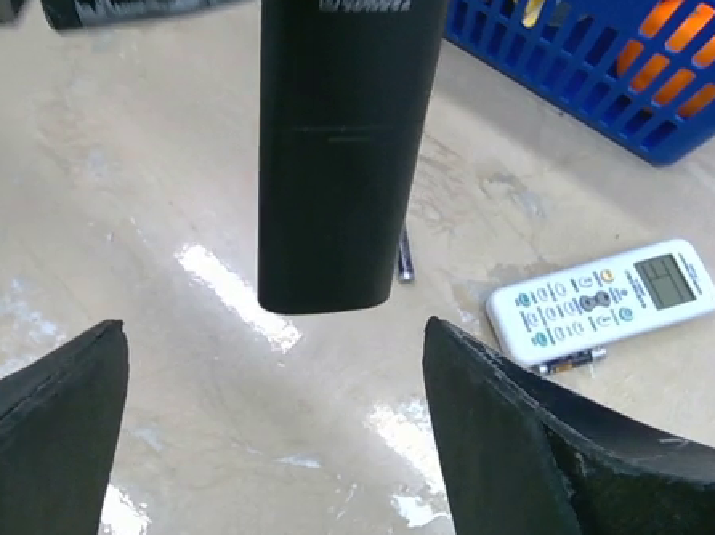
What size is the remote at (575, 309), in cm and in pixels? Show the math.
True size ~ 13.1 cm
Edges: (498, 332), (706, 272)
Apparent size = sqrt((706 - 498)**2 + (332 - 272)**2) = 216 px
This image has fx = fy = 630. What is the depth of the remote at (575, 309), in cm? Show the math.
Distance = focal length * true size / apparent size = 630 * 13.1 / 216 = 38.2 cm
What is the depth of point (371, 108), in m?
0.142
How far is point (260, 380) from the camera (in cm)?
38.8
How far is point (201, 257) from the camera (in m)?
0.420
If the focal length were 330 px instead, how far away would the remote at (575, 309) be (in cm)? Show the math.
Distance = focal length * true size / apparent size = 330 * 13.1 / 216 = 20.0 cm
